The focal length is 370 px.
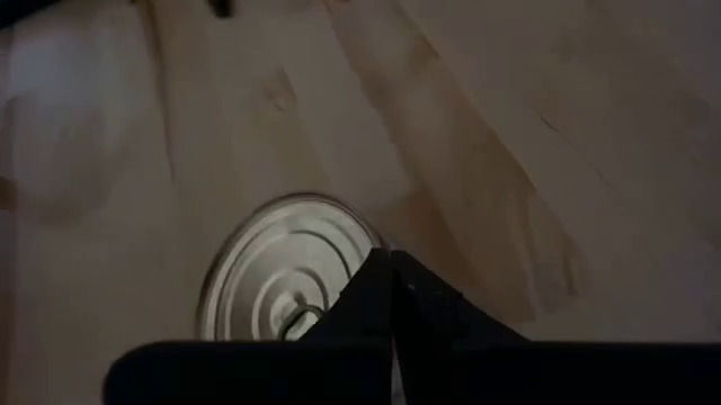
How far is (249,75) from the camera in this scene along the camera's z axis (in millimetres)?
254

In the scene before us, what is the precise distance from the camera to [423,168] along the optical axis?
19.4cm

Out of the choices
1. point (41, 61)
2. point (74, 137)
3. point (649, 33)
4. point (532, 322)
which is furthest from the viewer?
point (41, 61)

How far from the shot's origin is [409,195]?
0.190m

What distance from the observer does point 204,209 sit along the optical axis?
8.48 inches

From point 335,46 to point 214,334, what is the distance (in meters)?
0.193

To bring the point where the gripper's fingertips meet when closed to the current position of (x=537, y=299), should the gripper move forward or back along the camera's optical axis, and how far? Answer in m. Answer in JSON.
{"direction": "forward", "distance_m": 0.047}

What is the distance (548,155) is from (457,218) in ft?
0.184

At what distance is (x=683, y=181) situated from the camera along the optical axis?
16.3cm

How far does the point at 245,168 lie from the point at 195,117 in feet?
0.209

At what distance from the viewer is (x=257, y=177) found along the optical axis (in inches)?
8.51

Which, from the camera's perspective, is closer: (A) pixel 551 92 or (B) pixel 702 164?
(B) pixel 702 164

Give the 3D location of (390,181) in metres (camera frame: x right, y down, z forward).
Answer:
(0.014, -0.013, 0.196)

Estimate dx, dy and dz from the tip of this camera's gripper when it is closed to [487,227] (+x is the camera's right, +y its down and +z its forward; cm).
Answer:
(4.9, -0.9, 6.4)

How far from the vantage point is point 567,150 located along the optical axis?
0.181 metres

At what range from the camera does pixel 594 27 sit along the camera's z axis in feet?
0.679

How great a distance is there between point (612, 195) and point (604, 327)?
61 mm

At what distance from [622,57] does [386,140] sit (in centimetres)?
13.4

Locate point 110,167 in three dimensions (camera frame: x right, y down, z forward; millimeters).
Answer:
(-173, -27, 248)

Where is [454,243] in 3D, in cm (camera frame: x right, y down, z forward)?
(4.4, 1.8, 17.4)

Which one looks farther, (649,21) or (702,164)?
(649,21)

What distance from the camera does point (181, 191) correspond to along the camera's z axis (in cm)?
22.5

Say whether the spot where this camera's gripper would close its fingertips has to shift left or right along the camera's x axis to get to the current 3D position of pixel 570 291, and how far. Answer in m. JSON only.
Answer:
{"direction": "right", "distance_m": 0.078}

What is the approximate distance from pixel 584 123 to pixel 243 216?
18.8 cm

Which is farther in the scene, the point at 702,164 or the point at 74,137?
the point at 74,137

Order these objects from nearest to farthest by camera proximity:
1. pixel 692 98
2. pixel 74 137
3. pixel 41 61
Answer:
pixel 692 98 → pixel 74 137 → pixel 41 61

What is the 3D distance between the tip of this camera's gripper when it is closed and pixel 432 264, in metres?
0.067
